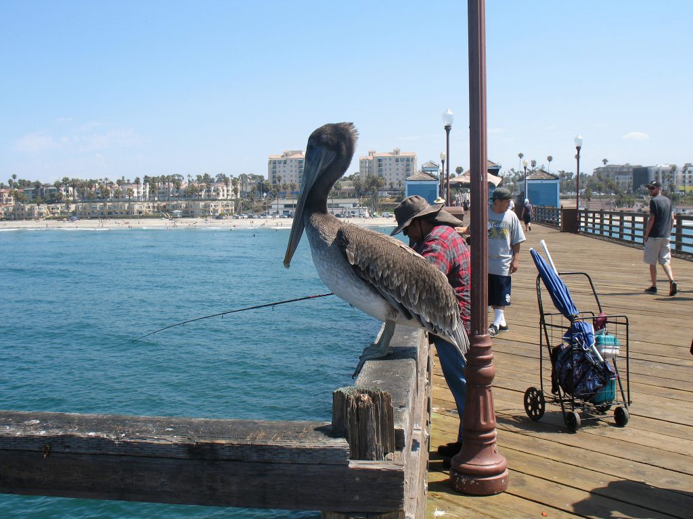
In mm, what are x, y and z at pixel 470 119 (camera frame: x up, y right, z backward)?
(794, 699, -3424)

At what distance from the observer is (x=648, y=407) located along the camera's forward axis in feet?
16.6

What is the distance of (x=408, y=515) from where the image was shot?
212cm

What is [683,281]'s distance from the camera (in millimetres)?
11703

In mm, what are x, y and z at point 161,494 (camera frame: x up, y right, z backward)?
(-786, -619, -2023)

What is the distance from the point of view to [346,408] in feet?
6.39

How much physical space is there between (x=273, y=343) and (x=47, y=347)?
7666 mm

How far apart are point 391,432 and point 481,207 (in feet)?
5.79

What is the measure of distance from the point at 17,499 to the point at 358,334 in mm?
10896

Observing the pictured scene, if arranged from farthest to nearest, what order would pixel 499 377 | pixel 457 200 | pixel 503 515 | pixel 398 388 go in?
pixel 457 200 > pixel 499 377 > pixel 503 515 > pixel 398 388

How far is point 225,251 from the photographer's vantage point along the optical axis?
72.0 metres

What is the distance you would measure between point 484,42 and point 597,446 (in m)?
2.91

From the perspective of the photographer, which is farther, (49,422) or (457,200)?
(457,200)

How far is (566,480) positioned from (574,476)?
7 cm

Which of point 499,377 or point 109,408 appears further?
point 109,408

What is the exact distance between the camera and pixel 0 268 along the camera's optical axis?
2041 inches

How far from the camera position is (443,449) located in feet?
14.1

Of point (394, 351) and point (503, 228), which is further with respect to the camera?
point (503, 228)

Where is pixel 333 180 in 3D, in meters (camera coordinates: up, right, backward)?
(0.55, -0.09, -4.23)

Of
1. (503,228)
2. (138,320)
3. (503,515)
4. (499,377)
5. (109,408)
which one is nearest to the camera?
(503,515)

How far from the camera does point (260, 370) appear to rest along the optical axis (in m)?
15.4

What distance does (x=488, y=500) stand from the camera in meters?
3.62

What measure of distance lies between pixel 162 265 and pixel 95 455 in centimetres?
5340
